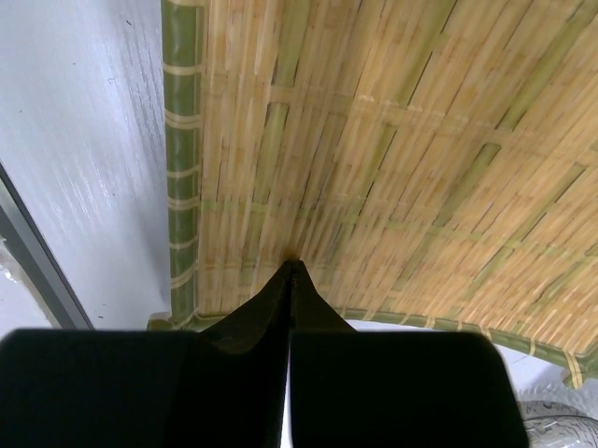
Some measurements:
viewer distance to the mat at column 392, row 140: 4.6 in
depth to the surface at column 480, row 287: 6.4 in
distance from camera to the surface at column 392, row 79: 4.1 in
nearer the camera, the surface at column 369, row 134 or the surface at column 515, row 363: the surface at column 369, row 134
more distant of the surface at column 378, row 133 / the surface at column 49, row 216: the surface at column 49, row 216
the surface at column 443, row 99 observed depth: 4.3 in
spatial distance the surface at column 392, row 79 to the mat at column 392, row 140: 0.8 in
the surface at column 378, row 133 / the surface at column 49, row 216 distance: 4.8 in
